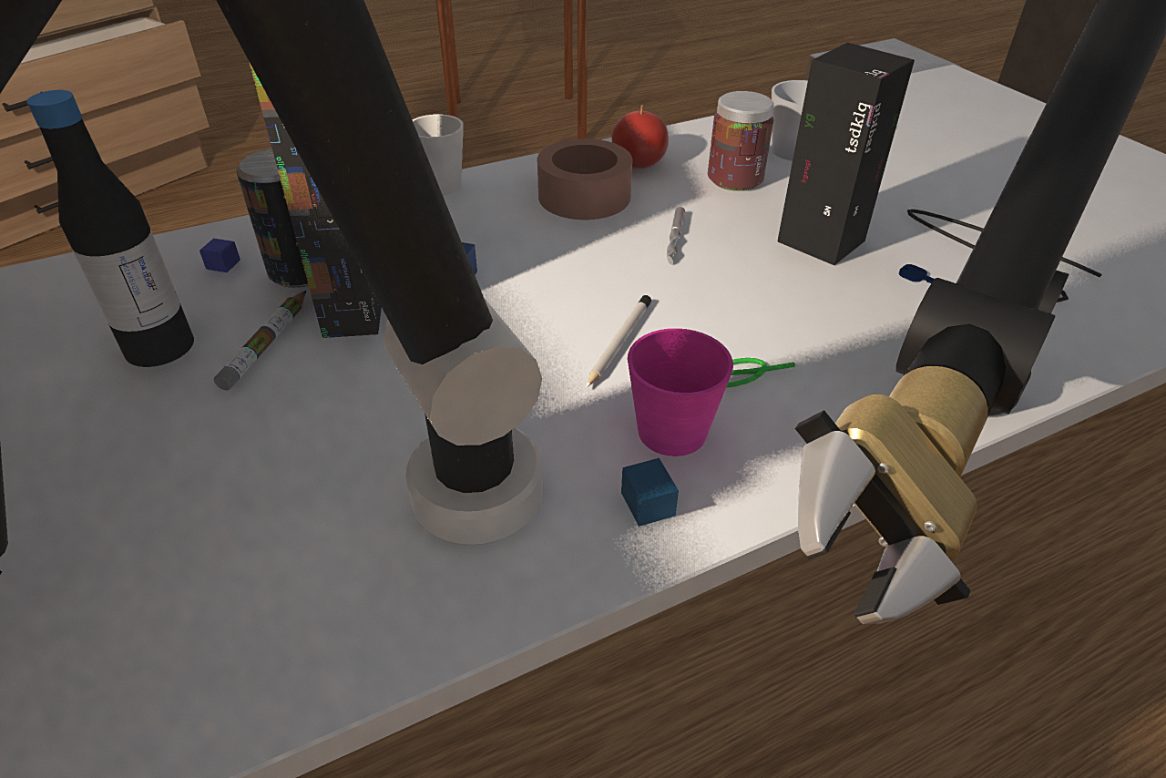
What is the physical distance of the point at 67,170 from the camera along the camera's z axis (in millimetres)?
604

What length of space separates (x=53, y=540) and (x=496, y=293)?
42.4cm

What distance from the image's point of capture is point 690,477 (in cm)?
61.7

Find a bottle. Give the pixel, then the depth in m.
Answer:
(111,240), 0.633 m

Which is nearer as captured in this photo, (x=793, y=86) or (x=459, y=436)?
(x=459, y=436)

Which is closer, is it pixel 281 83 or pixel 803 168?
pixel 281 83

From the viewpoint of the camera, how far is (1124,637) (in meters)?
1.191

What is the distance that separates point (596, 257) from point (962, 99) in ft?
2.300

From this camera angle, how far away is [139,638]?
51.1cm

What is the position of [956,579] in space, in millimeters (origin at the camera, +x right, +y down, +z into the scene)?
(165, 85, 354)

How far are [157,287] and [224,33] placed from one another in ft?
10.042

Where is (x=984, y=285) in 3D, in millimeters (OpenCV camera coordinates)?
(235, -61, 468)

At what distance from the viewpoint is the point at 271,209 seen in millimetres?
745

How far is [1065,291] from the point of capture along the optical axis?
810 mm

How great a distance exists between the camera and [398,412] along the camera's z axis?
0.671 metres

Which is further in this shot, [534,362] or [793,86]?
[793,86]

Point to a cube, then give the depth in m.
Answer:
(219, 255), 0.812 m

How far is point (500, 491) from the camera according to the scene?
560mm

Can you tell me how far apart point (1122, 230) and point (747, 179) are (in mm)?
422
